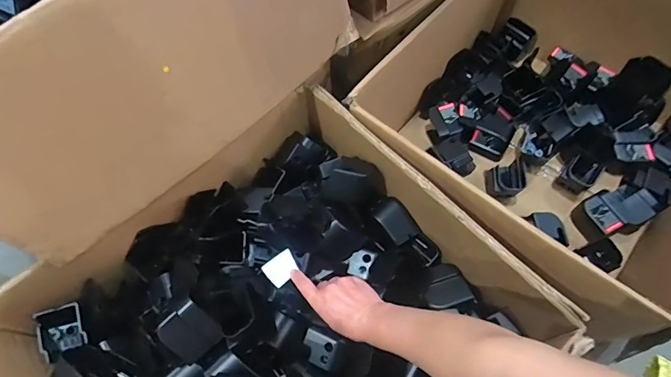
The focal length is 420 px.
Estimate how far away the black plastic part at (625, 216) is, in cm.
80.0
